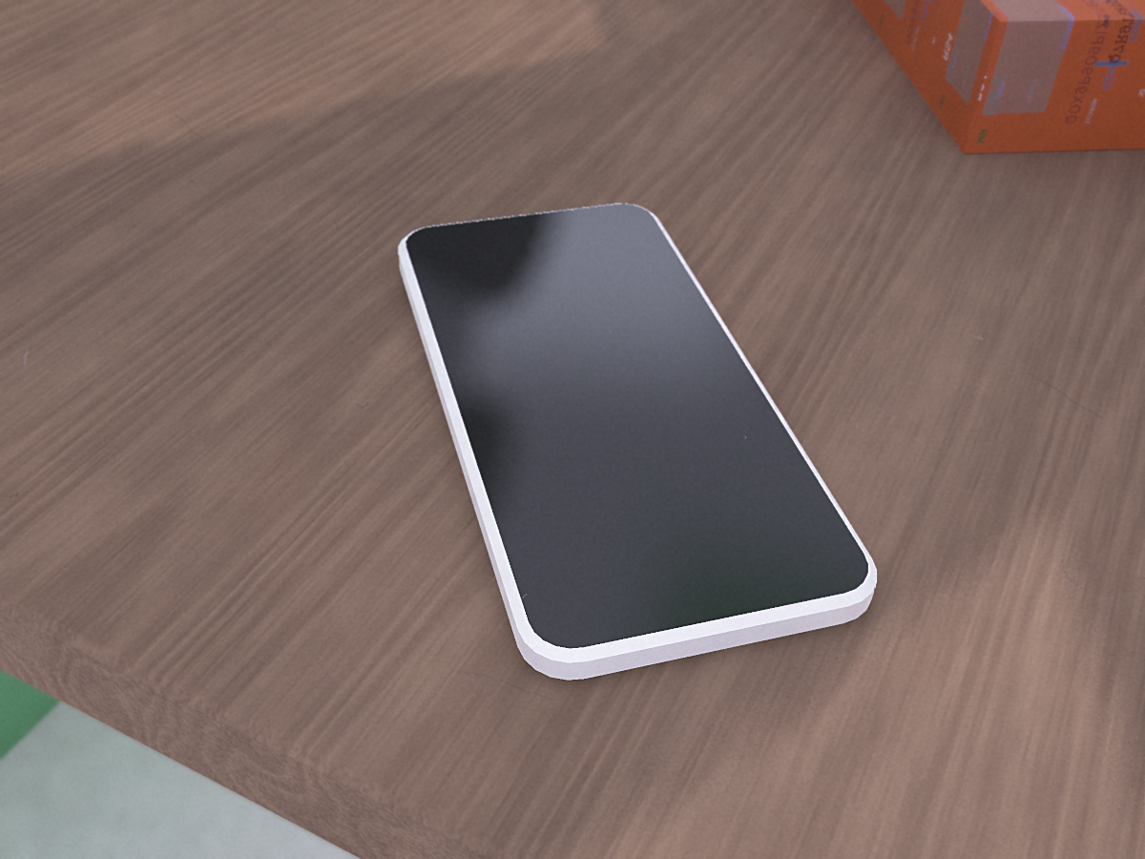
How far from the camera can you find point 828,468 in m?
0.26

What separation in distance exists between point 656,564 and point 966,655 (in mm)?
60

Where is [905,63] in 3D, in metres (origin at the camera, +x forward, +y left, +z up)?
(0.413, -0.115, 0.126)

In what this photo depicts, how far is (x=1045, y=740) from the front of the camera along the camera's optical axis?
211 millimetres

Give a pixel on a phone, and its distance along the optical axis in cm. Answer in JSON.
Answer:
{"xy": [621, 446], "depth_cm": 25.3}

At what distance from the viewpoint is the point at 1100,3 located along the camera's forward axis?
0.35m

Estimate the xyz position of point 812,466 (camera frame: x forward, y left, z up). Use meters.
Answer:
(0.252, -0.051, -0.008)

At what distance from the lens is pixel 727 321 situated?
302 mm

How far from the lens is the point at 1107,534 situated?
250 millimetres

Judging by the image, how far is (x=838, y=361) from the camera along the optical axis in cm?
29.1

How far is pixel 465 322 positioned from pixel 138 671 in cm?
11.0

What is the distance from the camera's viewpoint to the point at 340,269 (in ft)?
1.03

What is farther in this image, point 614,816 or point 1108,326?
point 1108,326

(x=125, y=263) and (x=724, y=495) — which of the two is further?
(x=125, y=263)

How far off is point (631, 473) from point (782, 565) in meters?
0.04

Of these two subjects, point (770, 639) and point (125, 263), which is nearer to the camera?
point (770, 639)

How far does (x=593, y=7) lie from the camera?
0.45m

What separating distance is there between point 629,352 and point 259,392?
0.282 ft
